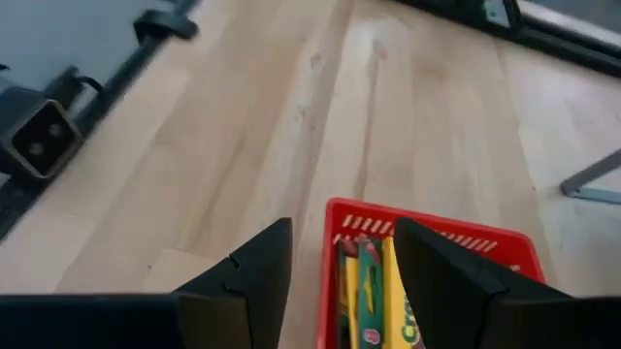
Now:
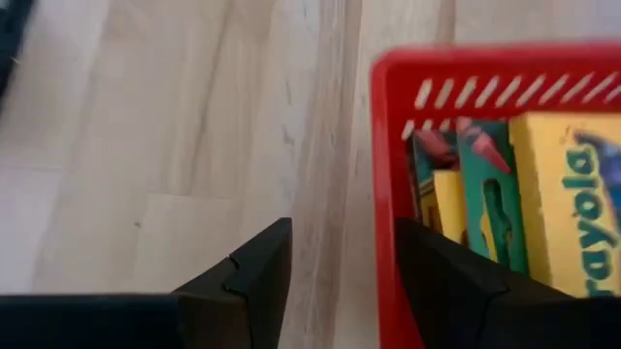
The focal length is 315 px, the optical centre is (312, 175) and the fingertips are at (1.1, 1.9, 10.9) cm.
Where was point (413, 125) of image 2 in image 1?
[340, 236]
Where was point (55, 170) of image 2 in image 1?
[93, 219]
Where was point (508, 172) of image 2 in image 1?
[380, 264]
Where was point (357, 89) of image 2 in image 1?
[308, 209]
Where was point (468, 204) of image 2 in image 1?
[360, 275]
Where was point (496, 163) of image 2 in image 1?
[375, 258]
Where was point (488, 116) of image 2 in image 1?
[375, 236]
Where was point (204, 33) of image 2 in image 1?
[222, 155]
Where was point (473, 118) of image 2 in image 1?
[368, 235]
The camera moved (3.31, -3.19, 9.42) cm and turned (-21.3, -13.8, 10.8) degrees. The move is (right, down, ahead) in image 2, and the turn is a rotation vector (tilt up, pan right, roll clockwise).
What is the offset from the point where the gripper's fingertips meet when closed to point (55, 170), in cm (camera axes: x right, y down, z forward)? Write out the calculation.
In image 1: (93, 219)
Lens distortion: small
With the camera's turn undone = (93, 219) rotated by (21.3, 13.8, -10.8) degrees = (191, 132)
Parallax in x = 191 − 55 = 136 px
Pixels from centre = 191 − 312 = -121 px
Depth = (focal length × move right − pixels from centre × move ahead) / parallax = (315 × 3.31 − (-121) × 9.42) / 136 = (1042.65 − (-1139.82)) / 136 = 2182.47 / 136 = 16.0 cm
Right of the camera ≈ -13.2 cm
Down from the camera ≈ -0.3 cm
From the fingertips = (right, down, depth) − fingertips = (-13.2, -0.3, 16.0) − (1.1, 1.9, 10.9) = (-14.3, -2.2, 5.1) cm
Between the fingers? no
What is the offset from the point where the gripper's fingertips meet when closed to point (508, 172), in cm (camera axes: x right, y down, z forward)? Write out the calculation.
In image 1: (380, 264)
Lens distortion: small
With the camera's turn undone = (380, 264) rotated by (21.3, 13.8, -10.8) degrees = (468, 124)
Parallax in y = 124 − 172 = -48 px
Pixels from centre = 124 − 175 = -51 px
Depth = (focal length × move down − pixels from centre × move ahead) / parallax = (315 × (-3.19) − (-51) × 9.42) / (-48) = (-1004.85 − (-480.42)) / (-48) = -524.43 / (-48) = 10.9 cm
Right of the camera = (x − centre x) × depth / focal length = (508 − 312) × 10.9 / 315 = 6.8 cm
Down from the camera = (y − centre y) × depth / focal length = (172 − 175) × 10.9 / 315 = -0.1 cm
From the fingertips = (right, down, depth) − fingertips = (6.8, -0.1, 10.9) − (1.1, 1.9, 10.9) = (5.7, -2.0, 0.0) cm
Between the fingers? no
